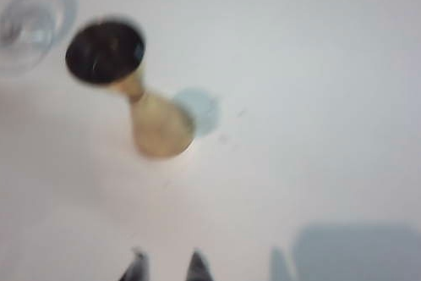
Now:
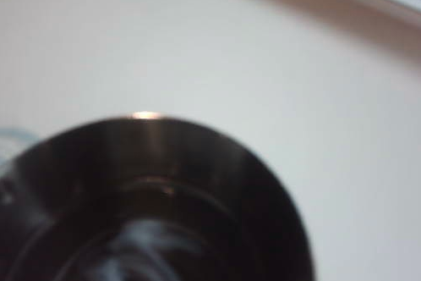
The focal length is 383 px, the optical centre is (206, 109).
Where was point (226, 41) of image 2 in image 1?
out of view
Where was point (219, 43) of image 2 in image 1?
out of view
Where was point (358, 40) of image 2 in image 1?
out of view
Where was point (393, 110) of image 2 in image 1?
out of view
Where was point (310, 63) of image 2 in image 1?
out of view
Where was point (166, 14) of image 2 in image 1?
out of view
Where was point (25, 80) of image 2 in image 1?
out of view
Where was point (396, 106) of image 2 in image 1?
out of view
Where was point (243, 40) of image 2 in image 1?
out of view
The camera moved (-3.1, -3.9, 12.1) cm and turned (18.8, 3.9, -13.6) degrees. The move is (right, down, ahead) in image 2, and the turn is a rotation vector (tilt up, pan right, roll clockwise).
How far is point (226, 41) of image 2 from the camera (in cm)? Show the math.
Match in image 1: out of view, so can't triangulate
Depth by eye ≈ 39.4 cm
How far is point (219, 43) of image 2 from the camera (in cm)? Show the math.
Match in image 1: out of view, so can't triangulate
Depth by eye ≈ 39.1 cm
